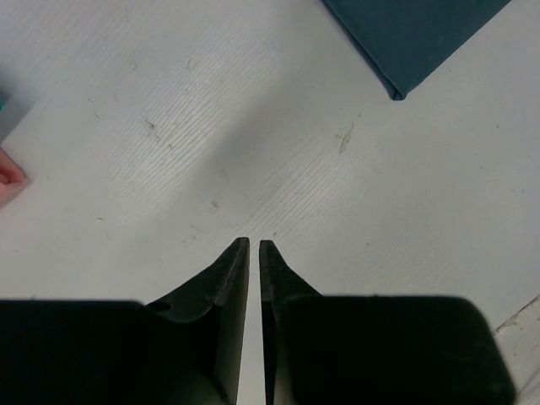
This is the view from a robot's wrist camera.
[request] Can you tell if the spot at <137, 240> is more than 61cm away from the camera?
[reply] No.
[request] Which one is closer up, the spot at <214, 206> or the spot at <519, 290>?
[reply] The closer one is the spot at <214, 206>.
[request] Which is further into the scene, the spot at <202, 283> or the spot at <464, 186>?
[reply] My answer is the spot at <464, 186>.
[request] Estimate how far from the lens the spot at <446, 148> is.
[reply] I'd estimate 30.6cm.
